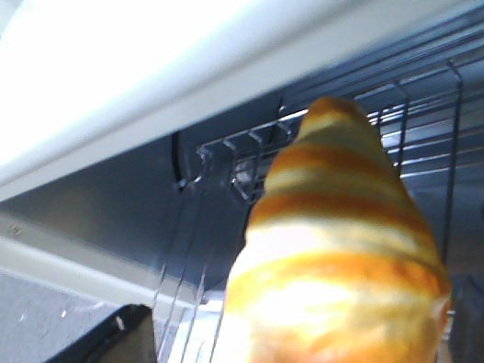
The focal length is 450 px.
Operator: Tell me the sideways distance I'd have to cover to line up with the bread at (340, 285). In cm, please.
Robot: For the bread at (340, 285): 1.0 centimeters to the right.
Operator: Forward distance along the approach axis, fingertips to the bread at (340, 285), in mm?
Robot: 10 millimeters.
